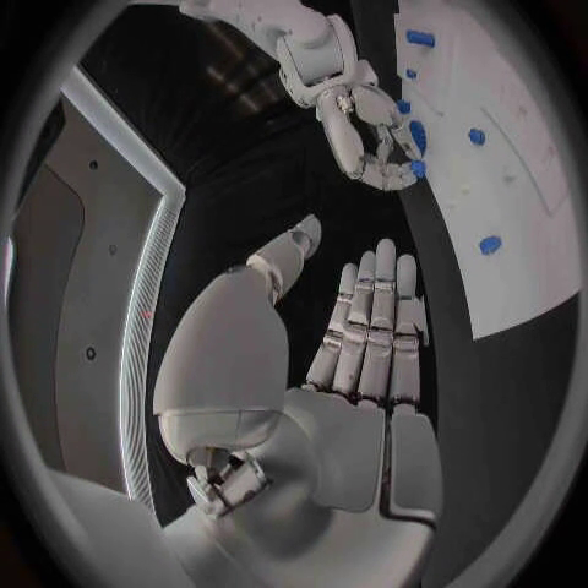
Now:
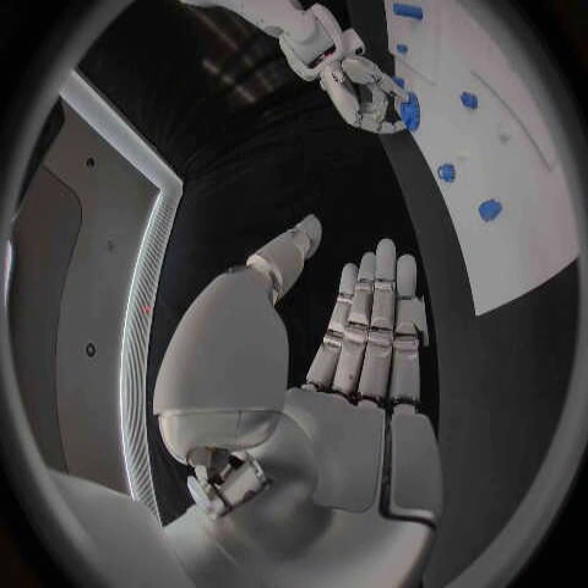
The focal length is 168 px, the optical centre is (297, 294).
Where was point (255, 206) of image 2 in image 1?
[258, 216]
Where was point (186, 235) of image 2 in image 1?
[188, 242]
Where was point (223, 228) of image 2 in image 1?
[226, 237]
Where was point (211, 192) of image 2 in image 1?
[213, 200]
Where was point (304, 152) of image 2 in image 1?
[307, 164]
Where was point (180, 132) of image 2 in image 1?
[184, 139]
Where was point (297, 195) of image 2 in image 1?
[299, 207]
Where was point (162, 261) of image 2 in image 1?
[163, 267]
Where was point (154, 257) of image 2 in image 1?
[156, 263]
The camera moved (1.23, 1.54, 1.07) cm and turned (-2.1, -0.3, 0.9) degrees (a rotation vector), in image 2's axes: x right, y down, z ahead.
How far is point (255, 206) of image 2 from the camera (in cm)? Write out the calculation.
In image 1: (258, 216)
Lens distortion: too large to triangulate
Estimated depth ≈ 92.9 cm
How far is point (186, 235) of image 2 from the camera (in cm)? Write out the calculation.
In image 1: (188, 242)
Lens distortion: too large to triangulate
Estimated depth ≈ 115.6 cm
